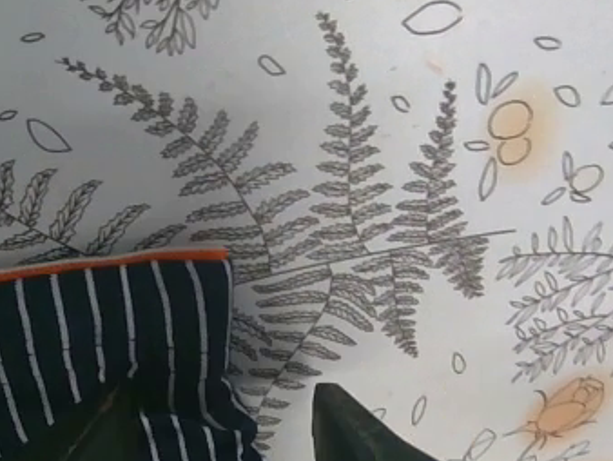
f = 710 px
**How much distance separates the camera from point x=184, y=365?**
14.4 centimeters

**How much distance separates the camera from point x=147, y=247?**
13.3 centimeters

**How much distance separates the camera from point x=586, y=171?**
15.5 centimeters

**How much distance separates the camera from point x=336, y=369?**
15.9 centimeters

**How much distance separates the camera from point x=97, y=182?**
12.4 centimeters

